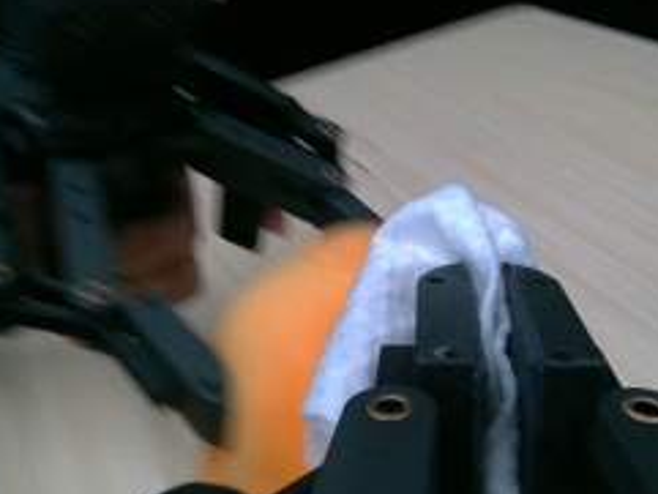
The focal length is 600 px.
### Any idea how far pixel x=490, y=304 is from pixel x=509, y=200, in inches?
My estimate is 11.6 inches.

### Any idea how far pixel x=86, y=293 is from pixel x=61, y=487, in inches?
My estimate is 6.2 inches.

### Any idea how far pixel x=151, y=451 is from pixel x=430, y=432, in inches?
My estimate is 9.3 inches.

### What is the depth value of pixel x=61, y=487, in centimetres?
Roughly 26.4 centimetres.

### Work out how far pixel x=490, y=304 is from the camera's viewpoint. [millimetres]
I'd estimate 93 millimetres.

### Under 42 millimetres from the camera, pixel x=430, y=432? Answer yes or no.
no

